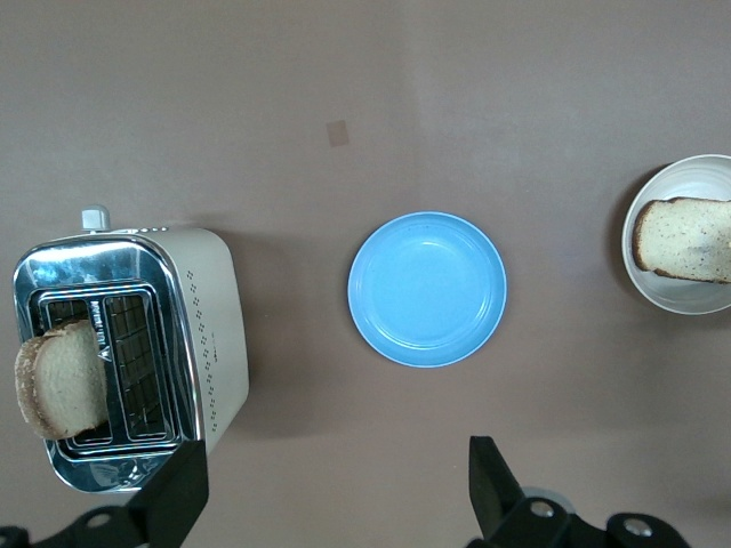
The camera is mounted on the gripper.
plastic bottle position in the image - can't see any plastic bottle
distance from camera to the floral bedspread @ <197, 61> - not in frame
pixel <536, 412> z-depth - 604 mm
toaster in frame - yes
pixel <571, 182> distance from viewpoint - 560 mm
